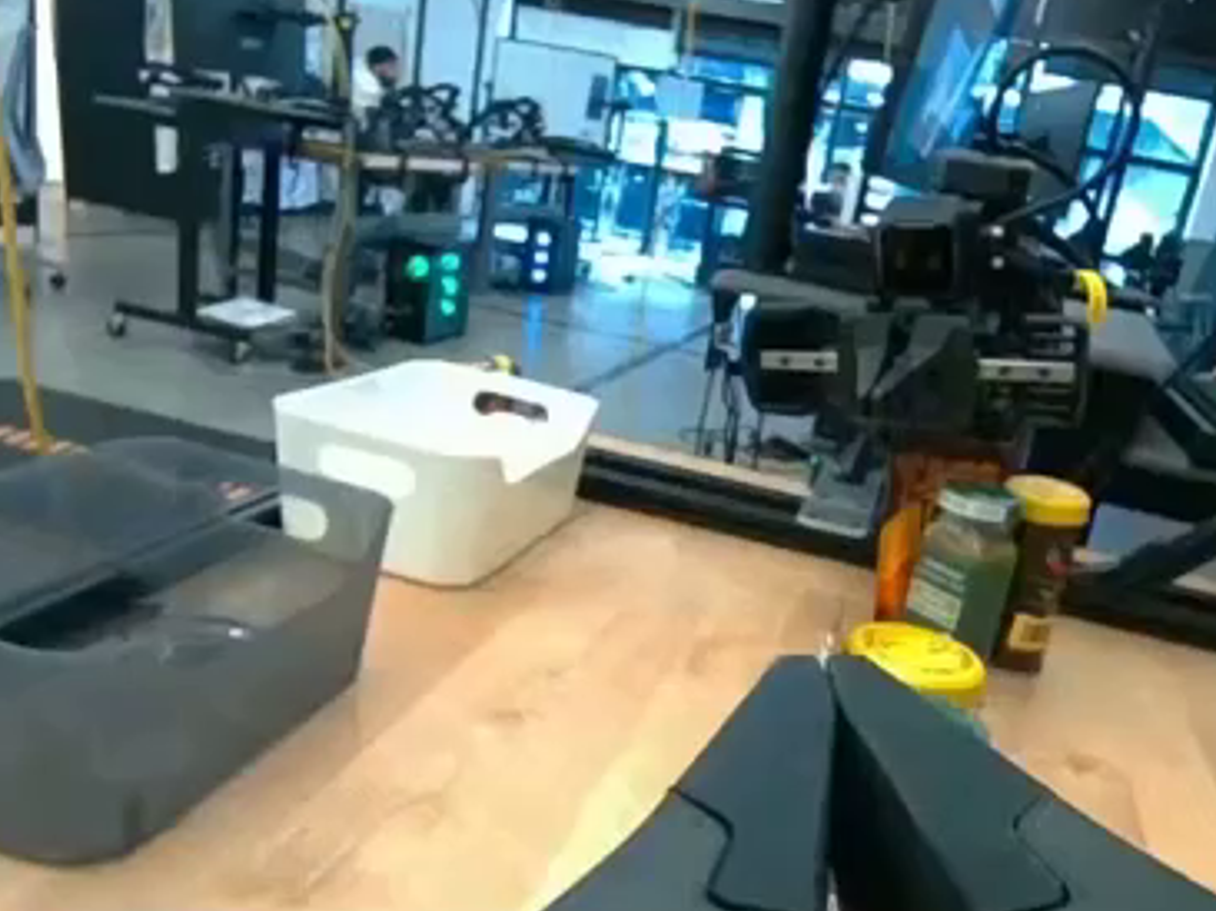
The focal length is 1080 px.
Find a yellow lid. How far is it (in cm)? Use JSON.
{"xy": [925, 656], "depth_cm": 35.2}
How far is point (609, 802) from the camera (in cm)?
43.3
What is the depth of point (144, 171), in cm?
454.9
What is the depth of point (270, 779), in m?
0.406
